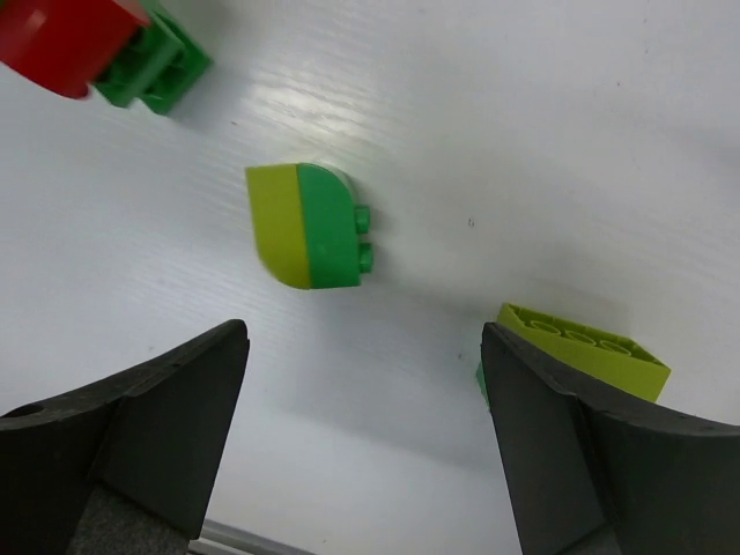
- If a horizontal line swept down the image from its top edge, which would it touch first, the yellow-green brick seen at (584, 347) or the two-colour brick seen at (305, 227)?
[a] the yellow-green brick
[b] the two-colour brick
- [b]
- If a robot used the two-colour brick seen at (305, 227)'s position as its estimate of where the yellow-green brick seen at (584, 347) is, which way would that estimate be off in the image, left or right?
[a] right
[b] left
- [b]
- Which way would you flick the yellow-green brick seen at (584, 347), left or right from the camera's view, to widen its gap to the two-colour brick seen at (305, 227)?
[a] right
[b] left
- [a]
